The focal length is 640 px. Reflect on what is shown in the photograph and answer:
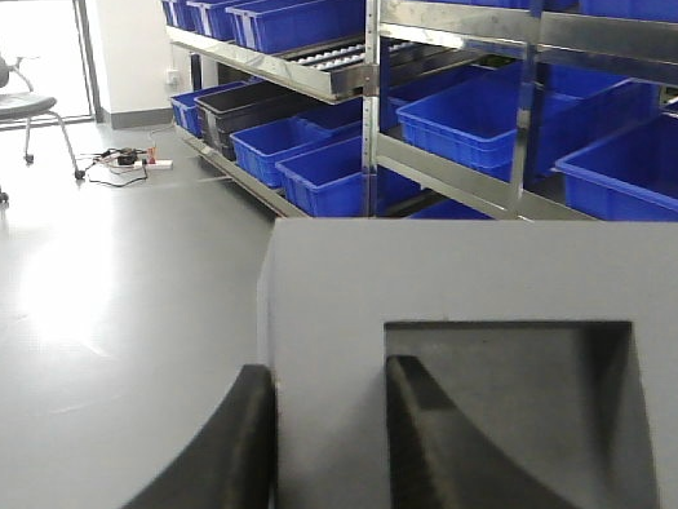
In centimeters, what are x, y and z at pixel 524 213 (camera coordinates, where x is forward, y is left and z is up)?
(155.3, -44.7, 9.8)

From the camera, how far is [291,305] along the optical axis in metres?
0.119

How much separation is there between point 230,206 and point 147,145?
1.235 meters

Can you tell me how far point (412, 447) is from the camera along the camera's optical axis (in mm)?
96

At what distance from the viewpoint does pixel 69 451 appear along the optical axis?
5.133ft

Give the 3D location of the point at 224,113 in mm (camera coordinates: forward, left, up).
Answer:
(2896, 524, 645)

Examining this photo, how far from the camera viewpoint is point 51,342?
2004mm

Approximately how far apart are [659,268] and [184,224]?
2.853 m

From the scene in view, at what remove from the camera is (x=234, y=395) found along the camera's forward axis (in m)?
0.103

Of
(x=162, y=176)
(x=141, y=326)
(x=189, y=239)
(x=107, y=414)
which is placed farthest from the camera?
(x=162, y=176)

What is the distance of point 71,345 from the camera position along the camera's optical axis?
1989mm

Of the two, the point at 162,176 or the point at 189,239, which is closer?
the point at 189,239

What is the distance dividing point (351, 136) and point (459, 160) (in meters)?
1.039

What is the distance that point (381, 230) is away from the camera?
0.124 m

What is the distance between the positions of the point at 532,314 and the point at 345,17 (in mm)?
2541

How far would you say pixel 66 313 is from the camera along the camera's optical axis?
2166 mm

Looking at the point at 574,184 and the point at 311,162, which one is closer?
the point at 574,184

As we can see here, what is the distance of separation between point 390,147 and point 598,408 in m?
1.917

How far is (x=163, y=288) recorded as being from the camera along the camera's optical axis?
7.622 feet

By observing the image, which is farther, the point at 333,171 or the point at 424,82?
the point at 333,171

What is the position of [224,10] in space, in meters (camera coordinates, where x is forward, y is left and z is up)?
(2.663, 0.482, 1.021)

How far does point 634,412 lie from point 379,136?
6.483 ft

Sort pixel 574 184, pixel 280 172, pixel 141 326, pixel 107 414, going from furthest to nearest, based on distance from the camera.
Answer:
1. pixel 280 172
2. pixel 141 326
3. pixel 107 414
4. pixel 574 184
